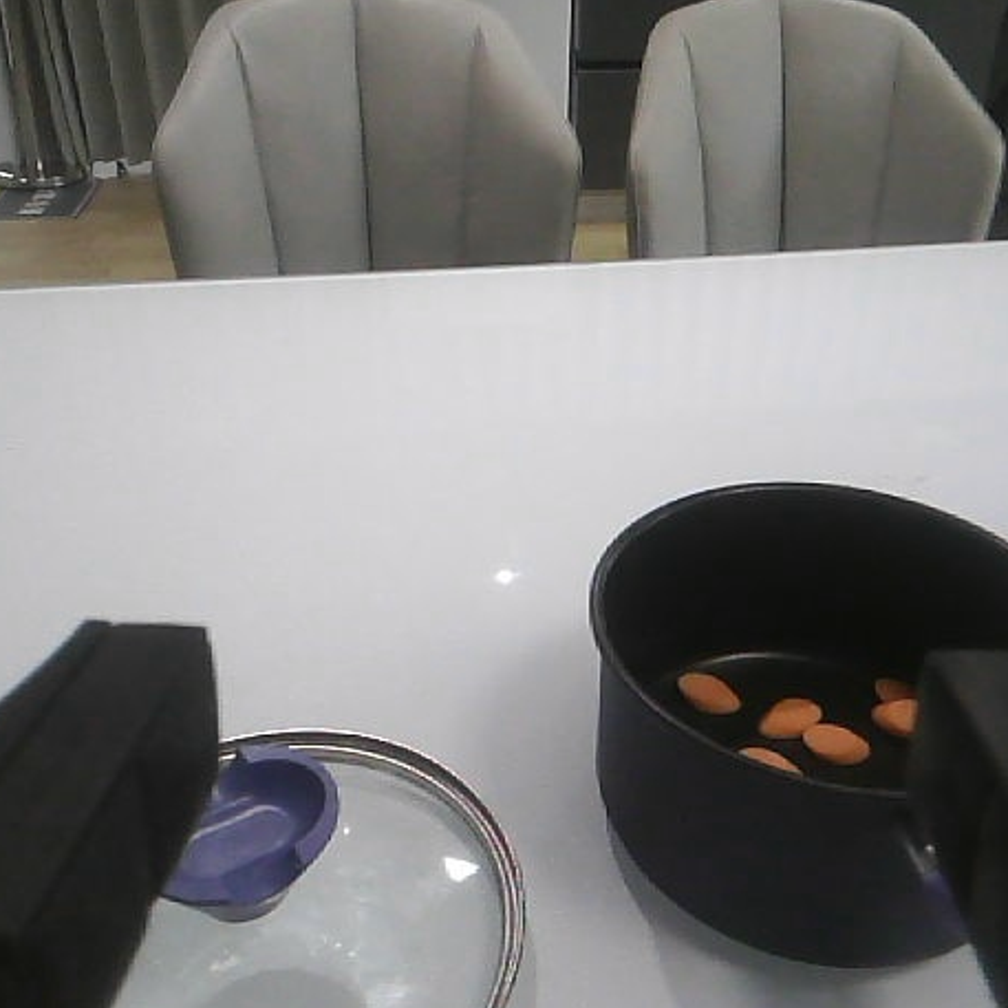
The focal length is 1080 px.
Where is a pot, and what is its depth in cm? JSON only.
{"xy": [815, 592], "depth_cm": 45.8}
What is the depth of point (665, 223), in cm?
129.3
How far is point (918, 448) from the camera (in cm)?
65.3
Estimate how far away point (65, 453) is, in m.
0.625
